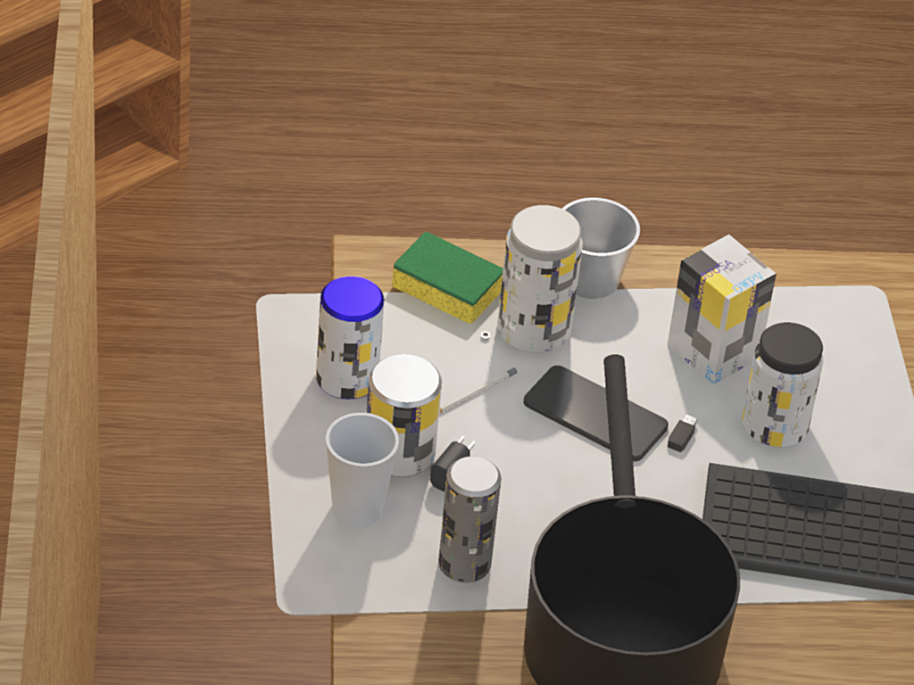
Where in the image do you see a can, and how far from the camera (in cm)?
(469, 519), 306.0 cm

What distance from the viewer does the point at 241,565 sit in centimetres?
392.5

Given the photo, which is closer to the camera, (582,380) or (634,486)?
(634,486)

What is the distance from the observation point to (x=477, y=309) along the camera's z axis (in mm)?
3382

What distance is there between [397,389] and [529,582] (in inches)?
10.51

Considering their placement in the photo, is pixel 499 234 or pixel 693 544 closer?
pixel 693 544

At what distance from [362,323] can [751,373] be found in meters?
0.404

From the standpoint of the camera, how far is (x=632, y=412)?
3303 millimetres

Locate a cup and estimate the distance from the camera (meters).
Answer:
(360, 466), 3.094 meters

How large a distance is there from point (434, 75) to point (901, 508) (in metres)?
1.583

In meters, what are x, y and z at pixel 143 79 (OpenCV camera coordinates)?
(-0.423, -0.354, 4.267)

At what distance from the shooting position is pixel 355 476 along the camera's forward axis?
10.195ft

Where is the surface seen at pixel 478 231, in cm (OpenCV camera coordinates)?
(3.0, -15.4, 438.8)

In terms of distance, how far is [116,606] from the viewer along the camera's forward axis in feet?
12.677

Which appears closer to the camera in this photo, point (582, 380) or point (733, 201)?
point (582, 380)

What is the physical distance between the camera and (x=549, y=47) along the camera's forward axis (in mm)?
4682

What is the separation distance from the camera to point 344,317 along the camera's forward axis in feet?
10.542

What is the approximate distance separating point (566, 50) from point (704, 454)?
1.509 metres

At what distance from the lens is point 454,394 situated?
10.874ft
